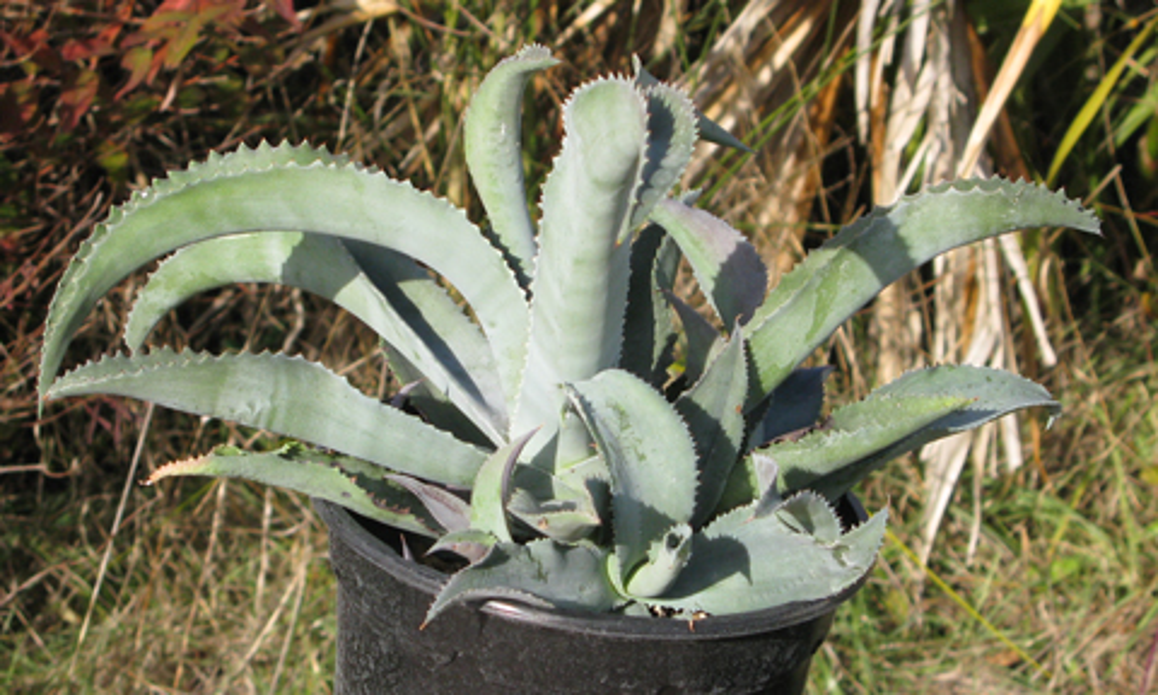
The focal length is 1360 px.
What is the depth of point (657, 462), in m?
0.66
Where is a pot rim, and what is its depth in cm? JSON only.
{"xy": [580, 618], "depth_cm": 64.5}
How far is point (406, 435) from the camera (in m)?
0.70
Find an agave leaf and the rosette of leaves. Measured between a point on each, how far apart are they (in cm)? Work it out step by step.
Agave leaf: pixel (293, 211), depth ≈ 65.0 cm
Rosette of leaves: pixel (556, 358), depth ≈ 66.5 cm
Difference in the image plane ≈ 14.4 cm
Depth difference = 66.5 - 65.0 = 1.5 cm
Straight-line distance = √(difference in the image plane² + depth difference²) = √(14.4² + 1.5²) = 14.5 cm
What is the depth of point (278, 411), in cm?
68.2
